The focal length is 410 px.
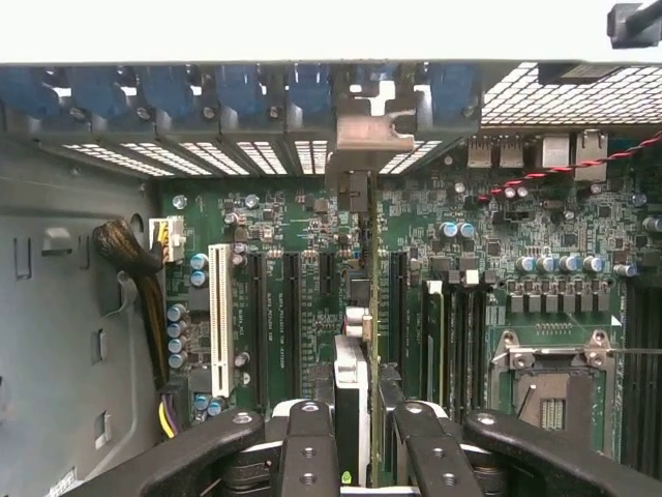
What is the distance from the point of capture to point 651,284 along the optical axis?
0.741 ft

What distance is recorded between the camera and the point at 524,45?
87mm

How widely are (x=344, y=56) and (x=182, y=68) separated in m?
0.05

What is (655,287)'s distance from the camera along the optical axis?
232mm

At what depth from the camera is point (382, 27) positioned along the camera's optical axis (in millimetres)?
86

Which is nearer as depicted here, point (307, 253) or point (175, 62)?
point (175, 62)

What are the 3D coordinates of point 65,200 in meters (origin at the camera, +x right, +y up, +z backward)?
(-0.103, 0.021, -0.158)

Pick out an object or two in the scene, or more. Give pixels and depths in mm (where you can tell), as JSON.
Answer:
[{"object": "gpu", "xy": [369, 310]}, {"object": "open CPU socket", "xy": [548, 389], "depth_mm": 242}, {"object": "motherboard", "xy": [497, 239], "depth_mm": 239}]

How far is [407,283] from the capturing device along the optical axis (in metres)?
0.24

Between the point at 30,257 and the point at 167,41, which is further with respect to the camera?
the point at 30,257

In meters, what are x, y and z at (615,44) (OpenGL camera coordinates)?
(0.062, 0.046, -0.088)

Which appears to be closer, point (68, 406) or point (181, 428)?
point (68, 406)

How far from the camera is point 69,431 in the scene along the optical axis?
160 mm

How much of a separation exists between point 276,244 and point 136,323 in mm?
87

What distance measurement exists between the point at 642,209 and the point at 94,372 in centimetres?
30.7

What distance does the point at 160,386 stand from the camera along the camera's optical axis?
23.5 cm

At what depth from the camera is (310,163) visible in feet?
0.61

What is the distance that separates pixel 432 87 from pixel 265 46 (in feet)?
0.17
